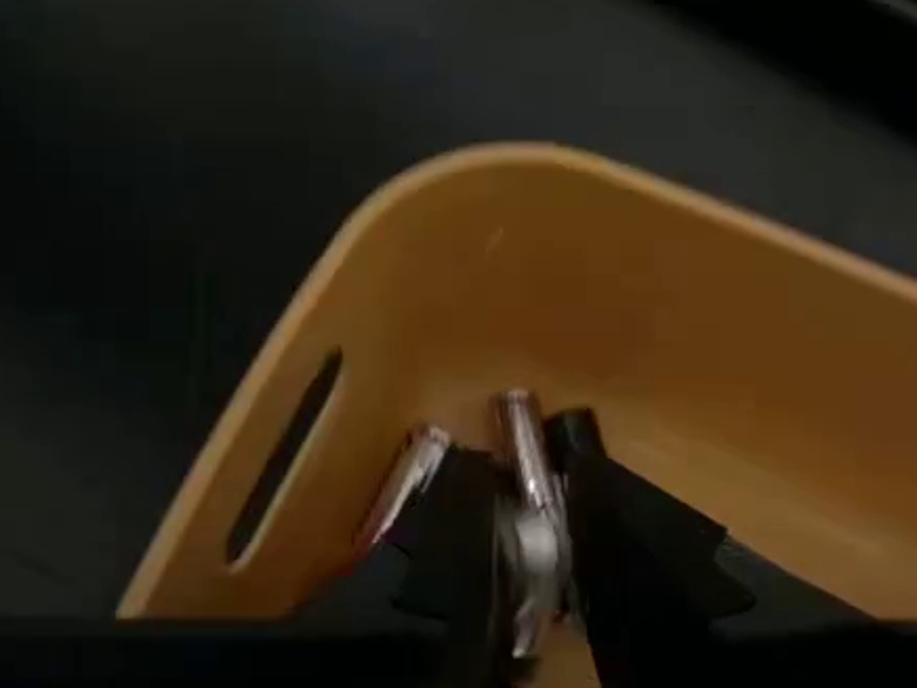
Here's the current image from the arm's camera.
How would you describe where the pale silver battery seen at [524, 495] is, relative to the fingers, on all three gripper axes?
Answer: right by 0.1 centimeters; down by 0.9 centimeters; forward by 0.7 centimeters
